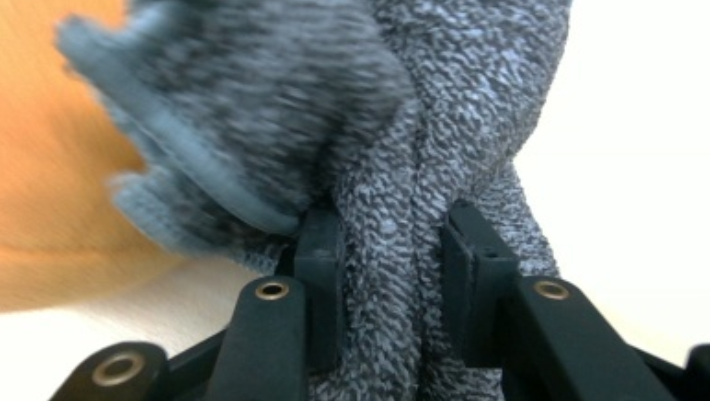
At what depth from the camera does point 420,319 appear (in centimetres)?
8.1

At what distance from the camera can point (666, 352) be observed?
138mm

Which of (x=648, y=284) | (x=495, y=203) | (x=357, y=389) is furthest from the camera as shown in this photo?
(x=648, y=284)

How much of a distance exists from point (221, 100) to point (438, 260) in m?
0.05

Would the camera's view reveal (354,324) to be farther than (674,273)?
No

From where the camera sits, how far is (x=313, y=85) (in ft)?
0.25

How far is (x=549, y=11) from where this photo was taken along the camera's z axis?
86 millimetres

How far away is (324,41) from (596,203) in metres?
0.14

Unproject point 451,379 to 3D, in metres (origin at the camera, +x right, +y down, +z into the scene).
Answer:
(0.020, 0.037, 0.083)

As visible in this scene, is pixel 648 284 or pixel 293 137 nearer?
pixel 293 137

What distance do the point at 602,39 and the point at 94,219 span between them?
23.1cm

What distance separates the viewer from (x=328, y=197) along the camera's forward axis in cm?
9.0

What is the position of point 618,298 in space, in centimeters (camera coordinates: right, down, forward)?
(10.0, 3.7, 15.1)

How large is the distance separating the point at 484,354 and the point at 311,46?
0.07 metres

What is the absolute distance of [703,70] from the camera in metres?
0.20

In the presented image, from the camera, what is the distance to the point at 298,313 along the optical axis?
0.203 feet

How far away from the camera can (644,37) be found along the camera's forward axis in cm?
20.6

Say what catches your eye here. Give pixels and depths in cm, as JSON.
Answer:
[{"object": "grey knitted cloth", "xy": [442, 116], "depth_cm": 8.5}]
